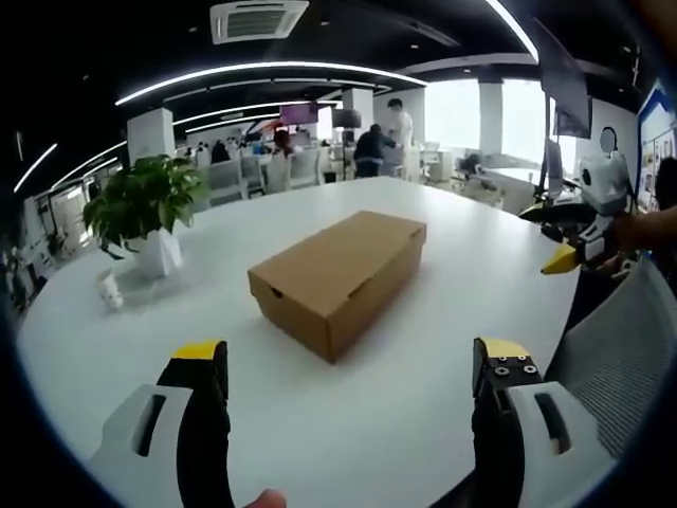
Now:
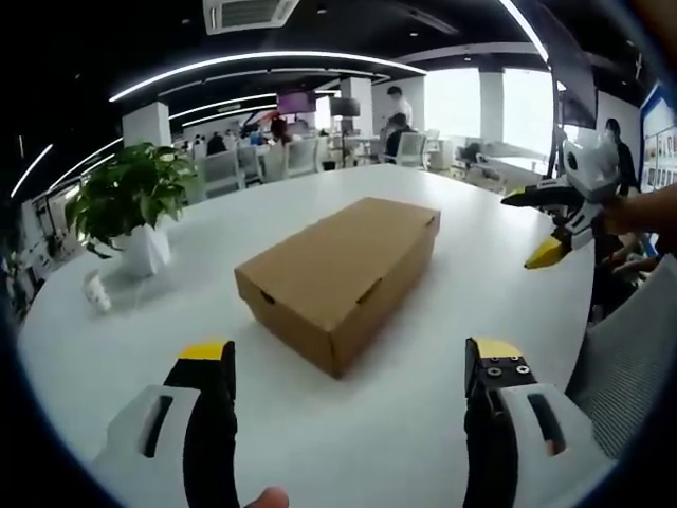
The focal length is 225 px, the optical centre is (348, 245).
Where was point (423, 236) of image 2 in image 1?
[409, 245]
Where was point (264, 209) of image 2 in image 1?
[269, 218]
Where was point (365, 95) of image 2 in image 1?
[366, 107]
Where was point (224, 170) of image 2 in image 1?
[228, 179]
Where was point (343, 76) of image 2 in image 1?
[345, 87]
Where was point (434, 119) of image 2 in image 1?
[433, 131]
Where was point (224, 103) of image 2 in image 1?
[228, 111]
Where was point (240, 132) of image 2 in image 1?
[242, 141]
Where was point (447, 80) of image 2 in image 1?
[447, 92]
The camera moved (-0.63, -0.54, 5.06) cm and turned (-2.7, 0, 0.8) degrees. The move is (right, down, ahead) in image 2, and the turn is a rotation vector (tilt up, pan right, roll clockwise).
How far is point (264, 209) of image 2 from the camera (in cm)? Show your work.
In image 1: (269, 218)
Lens distortion: small
Corrected for the turn = (269, 218) rotated by (2.7, 0, -0.8) degrees = (268, 208)
Parallax in x = 268 - 264 = 4 px, too small to triangulate
Depth ≈ 68.5 cm
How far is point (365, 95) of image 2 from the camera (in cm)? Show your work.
In image 1: (366, 107)
Lens distortion: too large to triangulate
Depth ≈ 539.4 cm
